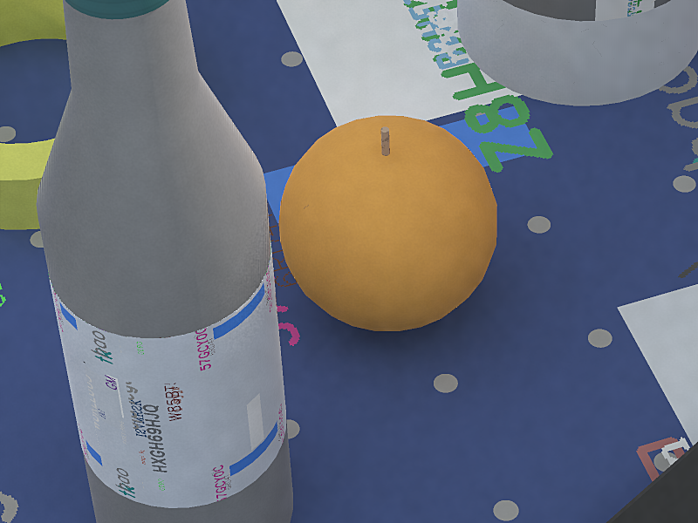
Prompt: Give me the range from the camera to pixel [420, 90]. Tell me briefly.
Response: Roughly 86.8 cm.

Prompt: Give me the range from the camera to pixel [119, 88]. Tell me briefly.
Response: Roughly 60.0 cm.

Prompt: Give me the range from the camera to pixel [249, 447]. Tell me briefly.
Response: Roughly 69.6 cm.

